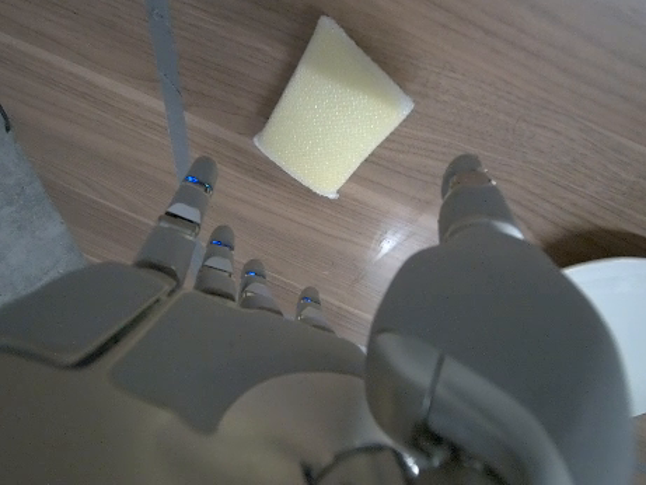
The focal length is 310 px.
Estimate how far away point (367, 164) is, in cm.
24.8
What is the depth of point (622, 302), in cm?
24.2
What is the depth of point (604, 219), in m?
0.223
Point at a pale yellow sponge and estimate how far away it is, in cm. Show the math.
Location: (344, 105)
Edge pixels: (277, 165), (370, 58)
Size in pixels = √((370 − 277)² + (165 − 58)²) = 142 px
Physical size ≈ 9.8 cm
Depth = focal length × physical size ÷ size in pixels = 310 × 9.8 ÷ 142 = 21.4 cm
